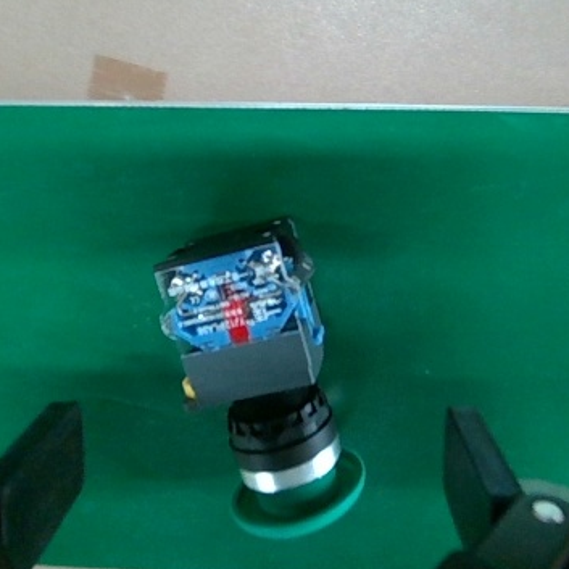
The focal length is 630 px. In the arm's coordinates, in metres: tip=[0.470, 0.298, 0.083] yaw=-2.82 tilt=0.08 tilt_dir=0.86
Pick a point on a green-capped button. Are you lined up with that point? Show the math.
Green-capped button: pixel (250, 363)
Spot straight below the gripper: (269, 423)
Offset right in the image ≈ -0.003 m
Offset up in the image ≈ 0.021 m
Image right, in the arm's axes = (cos(yaw), sin(yaw)) = (cos(-2.82), sin(-2.82)) = (-0.949, -0.316)
Image up, in the arm's axes = (-sin(yaw), cos(yaw)) = (0.316, -0.949)
Move = offset right × image right + offset up × image up = -0.003 × (-0.949, -0.316) + 0.021 × (0.316, -0.949) = (0.009, -0.019) m
Target = tip + move = (0.470, 0.298) + (0.009, -0.019) = (0.479, 0.279) m
Length of the move = √(0.009² + (-0.019)²) = 0.021 m
Lined up (within 0.02 m)? 0.021 ≥ 0.02, so no
